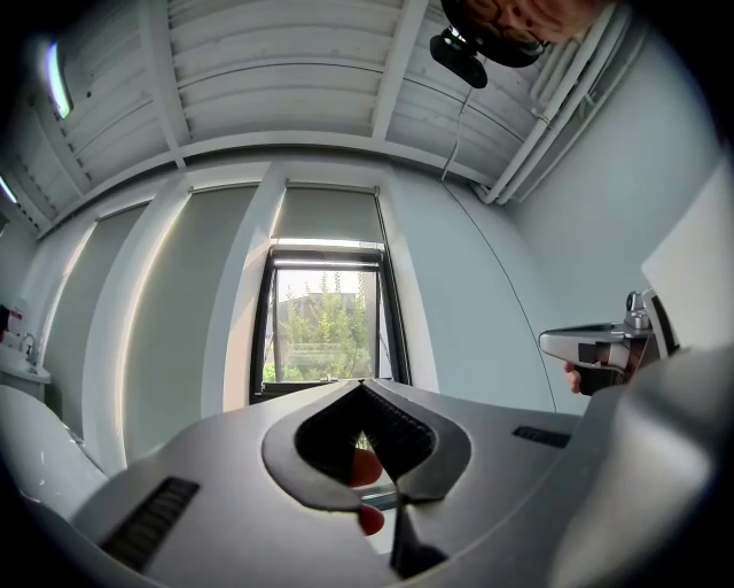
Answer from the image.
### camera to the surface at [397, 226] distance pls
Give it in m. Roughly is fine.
0.99 metres.

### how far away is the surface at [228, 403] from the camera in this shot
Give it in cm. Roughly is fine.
43 centimetres.

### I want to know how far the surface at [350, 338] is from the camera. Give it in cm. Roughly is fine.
114 centimetres.

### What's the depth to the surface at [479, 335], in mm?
713 millimetres.

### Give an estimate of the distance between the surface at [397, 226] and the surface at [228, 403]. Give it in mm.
1144 millimetres.

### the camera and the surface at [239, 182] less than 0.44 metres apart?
No.

